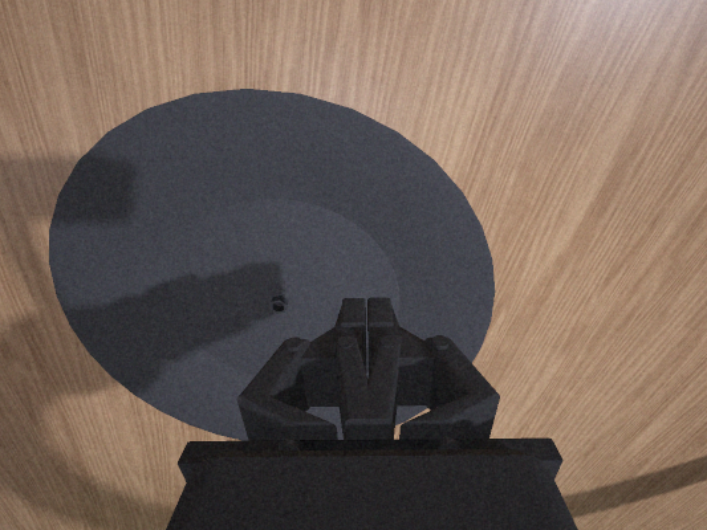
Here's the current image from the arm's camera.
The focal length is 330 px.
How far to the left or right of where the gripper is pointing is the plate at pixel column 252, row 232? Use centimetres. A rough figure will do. 6 centimetres left
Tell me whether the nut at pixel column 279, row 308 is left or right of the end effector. left
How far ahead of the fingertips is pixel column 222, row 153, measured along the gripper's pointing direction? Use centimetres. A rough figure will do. 6 centimetres
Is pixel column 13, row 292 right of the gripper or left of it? left
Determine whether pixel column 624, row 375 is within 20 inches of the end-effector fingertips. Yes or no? yes
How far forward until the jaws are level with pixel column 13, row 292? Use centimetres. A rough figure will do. 7 centimetres
